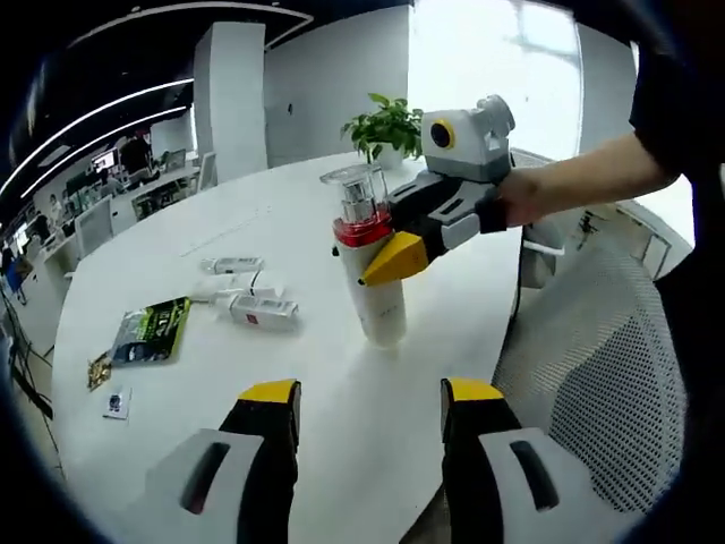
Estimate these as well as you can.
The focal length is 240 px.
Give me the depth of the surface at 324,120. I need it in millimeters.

About 2606 millimeters from the camera.

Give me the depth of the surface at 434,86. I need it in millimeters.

About 1800 millimeters from the camera.

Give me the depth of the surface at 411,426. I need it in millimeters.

About 175 millimeters from the camera.

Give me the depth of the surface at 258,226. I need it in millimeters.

About 508 millimeters from the camera.

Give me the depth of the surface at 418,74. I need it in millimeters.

About 1798 millimeters from the camera.

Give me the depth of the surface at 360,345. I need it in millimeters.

About 252 millimeters from the camera.

